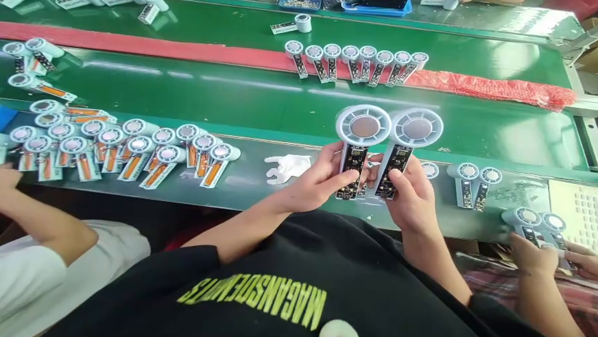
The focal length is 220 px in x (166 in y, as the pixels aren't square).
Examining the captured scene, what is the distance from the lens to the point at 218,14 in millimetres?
792

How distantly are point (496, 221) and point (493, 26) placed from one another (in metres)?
1.00

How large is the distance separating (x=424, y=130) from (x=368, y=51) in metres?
0.61

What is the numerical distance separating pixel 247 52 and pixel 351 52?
36.3cm

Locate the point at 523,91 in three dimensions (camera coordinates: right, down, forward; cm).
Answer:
(78.2, -34.8, 59.6)

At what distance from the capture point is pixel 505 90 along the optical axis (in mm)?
603

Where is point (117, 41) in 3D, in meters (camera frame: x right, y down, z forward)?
(-0.629, -0.591, 0.767)

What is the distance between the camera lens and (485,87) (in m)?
0.61

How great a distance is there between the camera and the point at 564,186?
21.43 inches

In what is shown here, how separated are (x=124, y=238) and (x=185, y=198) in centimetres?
31.5

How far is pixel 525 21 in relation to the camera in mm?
645

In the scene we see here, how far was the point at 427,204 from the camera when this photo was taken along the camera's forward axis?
0.25m

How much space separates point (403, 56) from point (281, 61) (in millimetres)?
409

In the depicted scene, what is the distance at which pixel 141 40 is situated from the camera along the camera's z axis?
0.75 metres

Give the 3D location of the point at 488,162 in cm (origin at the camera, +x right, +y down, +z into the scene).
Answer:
(59.9, -2.0, 60.7)

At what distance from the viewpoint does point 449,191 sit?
56.0 centimetres

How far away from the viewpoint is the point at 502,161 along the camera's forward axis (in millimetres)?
615
